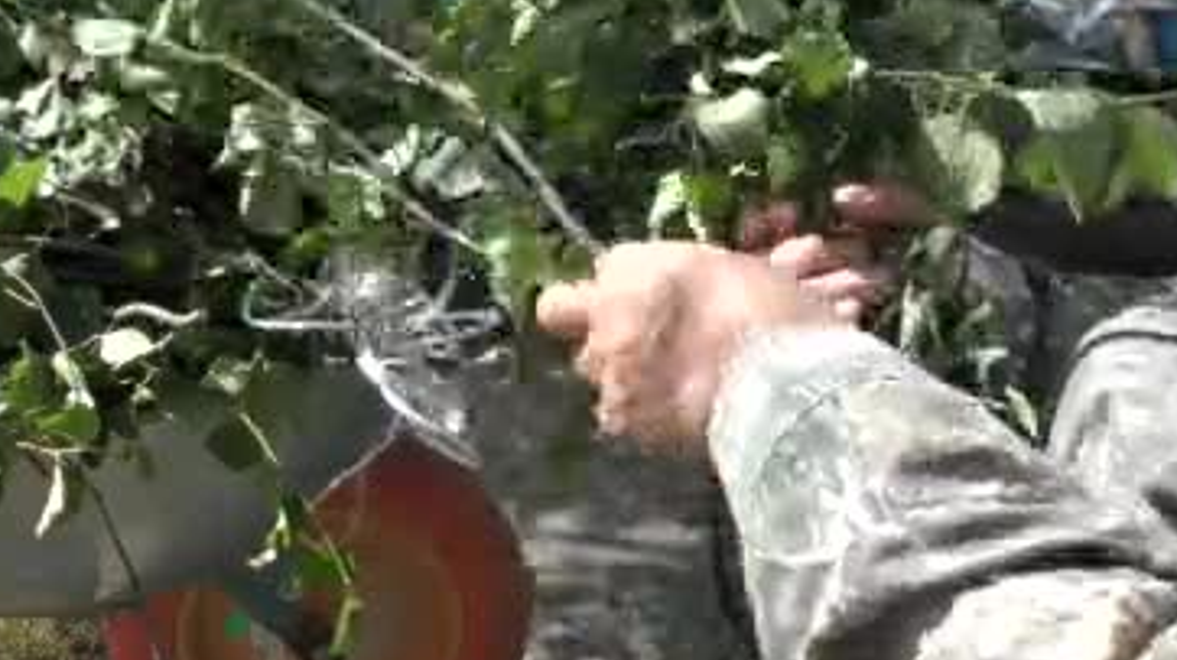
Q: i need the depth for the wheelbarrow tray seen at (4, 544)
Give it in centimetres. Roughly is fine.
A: Roughly 239 centimetres.
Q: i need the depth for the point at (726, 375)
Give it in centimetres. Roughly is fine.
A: Roughly 193 centimetres.
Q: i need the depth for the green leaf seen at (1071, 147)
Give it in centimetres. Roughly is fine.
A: Roughly 206 centimetres.
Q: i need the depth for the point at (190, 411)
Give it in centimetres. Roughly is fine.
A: Roughly 225 centimetres.
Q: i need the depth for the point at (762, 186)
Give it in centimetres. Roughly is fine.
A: Roughly 217 centimetres.
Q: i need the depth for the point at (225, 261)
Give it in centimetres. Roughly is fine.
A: Roughly 233 centimetres.
